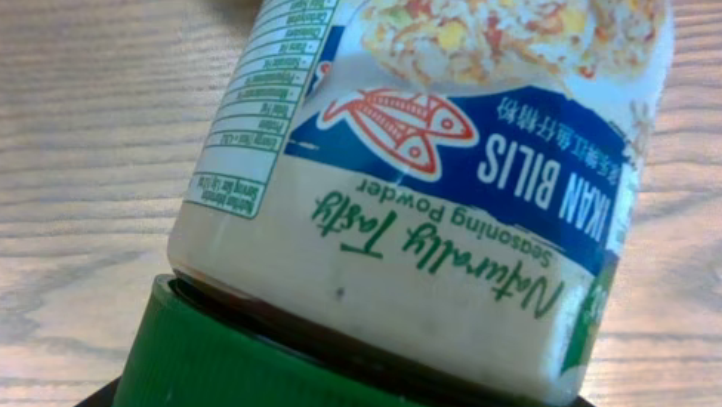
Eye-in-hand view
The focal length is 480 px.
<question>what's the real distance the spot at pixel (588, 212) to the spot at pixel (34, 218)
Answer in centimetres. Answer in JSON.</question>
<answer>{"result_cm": 19.2}</answer>
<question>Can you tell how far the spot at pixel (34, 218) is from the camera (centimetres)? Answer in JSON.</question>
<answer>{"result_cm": 17.7}</answer>
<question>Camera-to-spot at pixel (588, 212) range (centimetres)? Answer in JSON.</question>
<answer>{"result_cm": 6.7}</answer>
